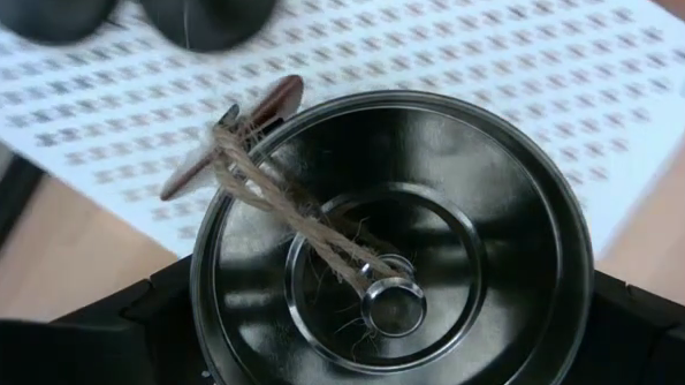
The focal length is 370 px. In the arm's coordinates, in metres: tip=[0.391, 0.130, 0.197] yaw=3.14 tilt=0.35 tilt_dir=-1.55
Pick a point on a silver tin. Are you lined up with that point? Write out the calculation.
Silver tin: pixel (392, 240)
Spot straight below the gripper: (371, 250)
Gap right in the picture ≈ 0.003 m
Gap up in the picture ≈ 0.006 m
Picture right, in the arm's axes = (cos(yaw), sin(yaw)) = (cos(3.14), sin(3.14)) = (-1.000, 0.002)
Picture up, in the arm's axes = (-sin(yaw), cos(yaw)) = (-0.002, -1.000)
Move = gap right × picture right + gap up × picture up = 0.003 × (-1.000, 0.002) + 0.006 × (-0.002, -1.000) = (-0.003, -0.006) m
New position = tip + move = (0.391, 0.130) + (-0.003, -0.006) = (0.388, 0.124) m
Distance to move = √((-0.003)² + (-0.006)²) = 0.007 m
Lined up (within 0.02 m)? 0.007 < 0.02, so yes
